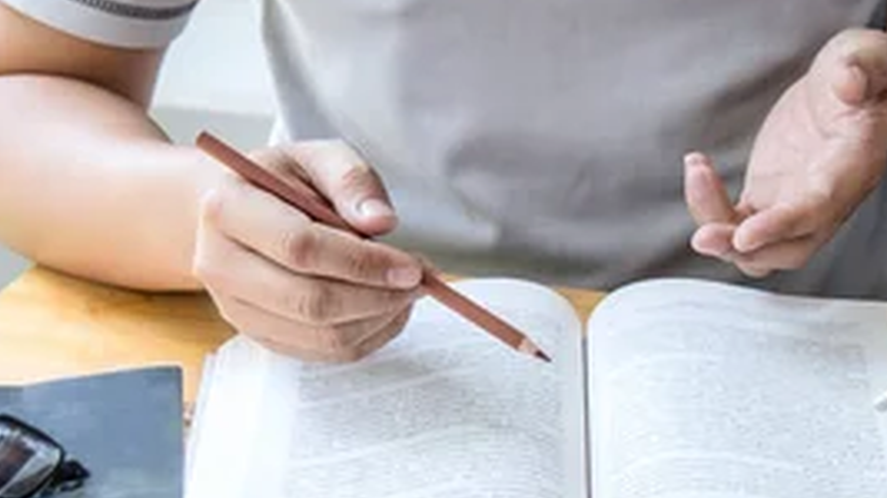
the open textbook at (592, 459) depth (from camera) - 1.36 metres
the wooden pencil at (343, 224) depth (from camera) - 1.38 metres
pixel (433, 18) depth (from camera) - 1.57 metres
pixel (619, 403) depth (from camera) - 1.38 metres
